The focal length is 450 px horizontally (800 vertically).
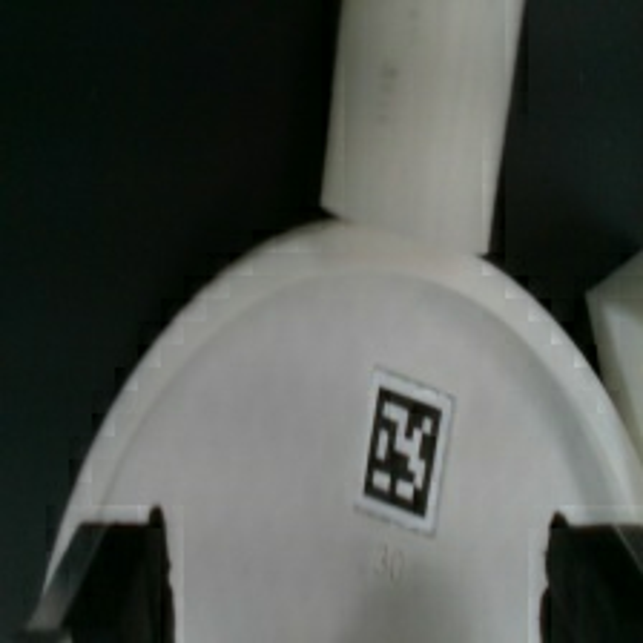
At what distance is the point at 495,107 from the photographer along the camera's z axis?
10.2 cm

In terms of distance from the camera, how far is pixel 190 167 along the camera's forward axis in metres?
0.13

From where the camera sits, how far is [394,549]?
14.1cm

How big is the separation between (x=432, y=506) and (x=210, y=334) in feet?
0.24

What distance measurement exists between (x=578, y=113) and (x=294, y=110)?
8.4cm

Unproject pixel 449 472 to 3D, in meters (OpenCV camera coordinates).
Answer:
(0.038, 0.027, 0.139)

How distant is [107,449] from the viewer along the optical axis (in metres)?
0.13

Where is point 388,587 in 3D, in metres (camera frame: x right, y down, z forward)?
(0.020, 0.048, 0.142)

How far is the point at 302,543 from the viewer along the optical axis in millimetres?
140

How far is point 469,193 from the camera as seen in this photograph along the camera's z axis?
0.10m

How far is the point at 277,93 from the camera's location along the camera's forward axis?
0.429 feet

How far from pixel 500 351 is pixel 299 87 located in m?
0.07

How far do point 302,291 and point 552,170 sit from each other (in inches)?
3.04

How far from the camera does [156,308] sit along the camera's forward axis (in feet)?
0.45
